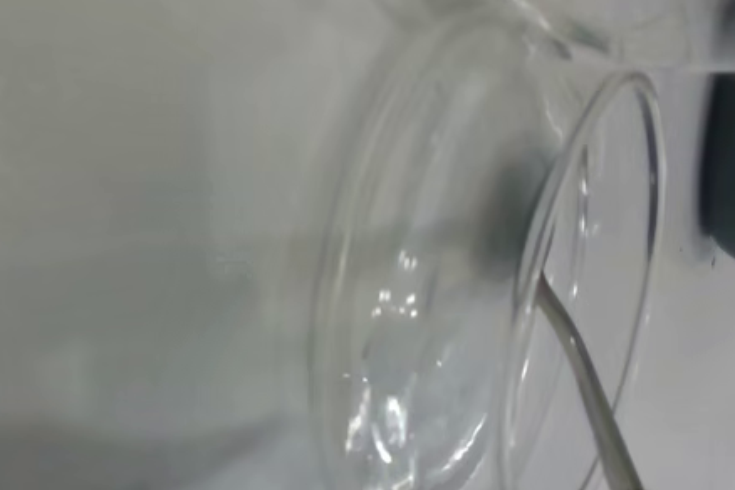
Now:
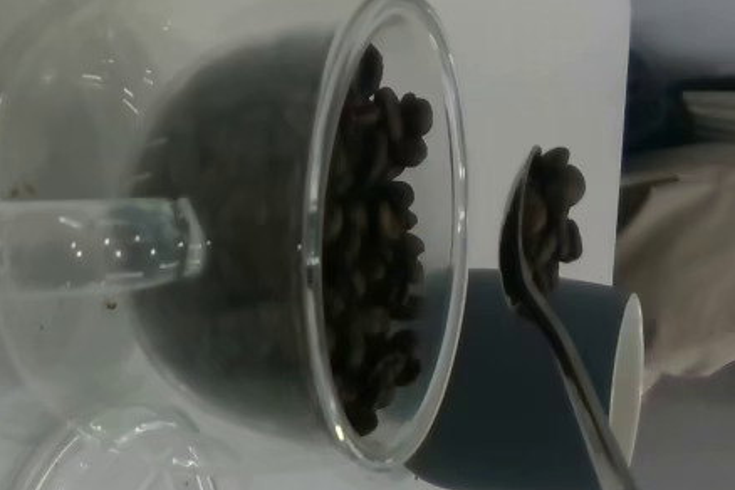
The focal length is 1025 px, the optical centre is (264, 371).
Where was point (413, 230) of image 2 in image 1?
out of view
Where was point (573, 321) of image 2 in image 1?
out of view
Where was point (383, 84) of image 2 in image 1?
out of view
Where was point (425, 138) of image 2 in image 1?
out of view
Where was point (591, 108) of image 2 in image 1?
out of view
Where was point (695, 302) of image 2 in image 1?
out of view
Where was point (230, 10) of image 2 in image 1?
out of view
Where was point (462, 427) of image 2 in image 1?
out of view
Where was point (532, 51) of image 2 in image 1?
out of view
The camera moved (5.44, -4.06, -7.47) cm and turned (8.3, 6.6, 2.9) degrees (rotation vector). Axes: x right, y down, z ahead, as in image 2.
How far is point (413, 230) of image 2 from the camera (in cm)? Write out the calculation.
Same point in image 1: out of view, so can't triangulate
Depth by eye ~ 22.4 cm
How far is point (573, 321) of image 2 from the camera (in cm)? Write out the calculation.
Same point in image 1: out of view, so can't triangulate
Depth by eye ~ 38.8 cm
